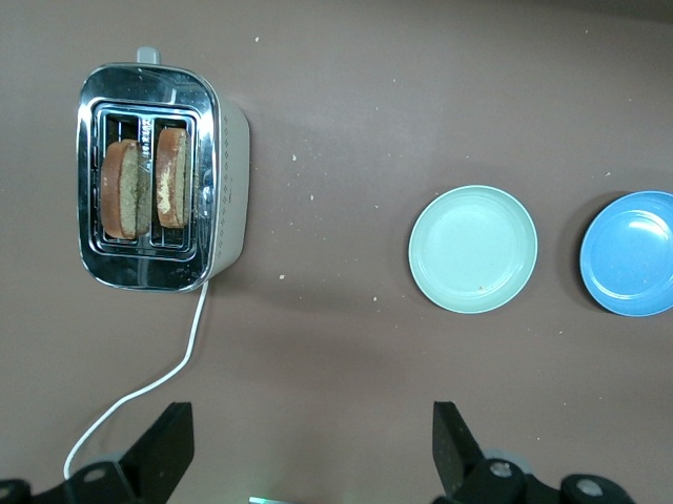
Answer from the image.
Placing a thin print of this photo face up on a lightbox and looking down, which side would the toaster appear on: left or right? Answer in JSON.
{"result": "left"}
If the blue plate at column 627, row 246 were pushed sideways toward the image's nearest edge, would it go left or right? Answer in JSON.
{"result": "right"}
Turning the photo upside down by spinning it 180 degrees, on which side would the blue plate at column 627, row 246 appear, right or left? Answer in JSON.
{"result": "left"}
